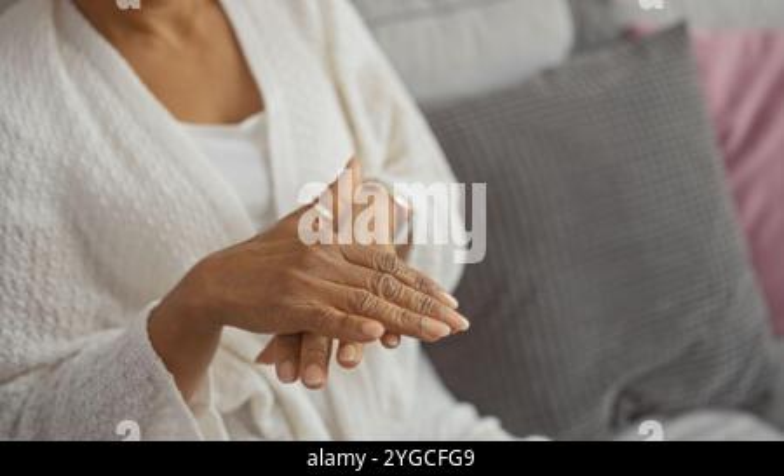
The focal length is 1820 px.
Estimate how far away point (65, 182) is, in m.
1.622
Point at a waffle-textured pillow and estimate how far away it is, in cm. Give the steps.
Position in the image: (603, 251)
Opposite edges: (589, 56), (614, 429)
Apparent size = sqrt((614 - 589)^2 + (429 - 56)^2) = 374 px
Real size ≈ 40.0 cm
Depth = focal length * real size / apparent size = 1820 * 40.0 / 374 = 194.7 cm
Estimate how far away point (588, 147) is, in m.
1.946
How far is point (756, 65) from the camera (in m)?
2.162
